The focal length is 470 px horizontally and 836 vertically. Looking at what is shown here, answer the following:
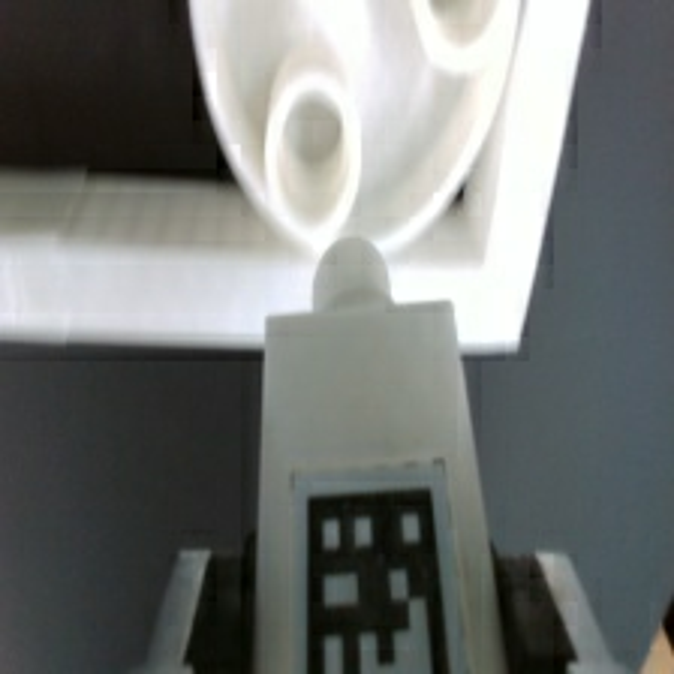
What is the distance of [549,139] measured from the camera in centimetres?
16.6

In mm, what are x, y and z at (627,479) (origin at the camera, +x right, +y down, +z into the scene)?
(160, 47, 267)

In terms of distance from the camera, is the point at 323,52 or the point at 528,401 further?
the point at 528,401

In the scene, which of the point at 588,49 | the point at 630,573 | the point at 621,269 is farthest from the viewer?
the point at 630,573

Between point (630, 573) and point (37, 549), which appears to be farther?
point (630, 573)

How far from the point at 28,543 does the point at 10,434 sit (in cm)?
4.2

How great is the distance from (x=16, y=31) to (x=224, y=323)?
0.093 metres

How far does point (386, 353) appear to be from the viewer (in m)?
0.086

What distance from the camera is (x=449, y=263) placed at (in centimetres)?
18.0

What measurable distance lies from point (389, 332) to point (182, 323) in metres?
0.115

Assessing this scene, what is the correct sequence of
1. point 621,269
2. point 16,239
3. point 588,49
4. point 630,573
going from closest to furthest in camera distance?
1. point 16,239
2. point 588,49
3. point 621,269
4. point 630,573

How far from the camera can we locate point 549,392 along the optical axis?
0.795 ft

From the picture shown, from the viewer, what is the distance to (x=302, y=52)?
0.547ft

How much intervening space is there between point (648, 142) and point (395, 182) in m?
0.113

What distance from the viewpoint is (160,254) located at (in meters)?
0.170

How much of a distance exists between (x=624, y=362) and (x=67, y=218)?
252mm

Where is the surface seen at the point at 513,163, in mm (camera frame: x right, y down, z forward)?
(60, -33, 168)

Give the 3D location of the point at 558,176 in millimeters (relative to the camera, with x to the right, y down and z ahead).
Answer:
(93, -38, 204)

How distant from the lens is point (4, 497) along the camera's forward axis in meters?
0.234

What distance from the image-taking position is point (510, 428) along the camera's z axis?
24.7 cm

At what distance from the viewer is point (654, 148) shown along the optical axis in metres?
0.204

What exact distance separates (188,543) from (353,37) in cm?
17.1

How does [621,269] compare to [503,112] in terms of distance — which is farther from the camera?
[621,269]
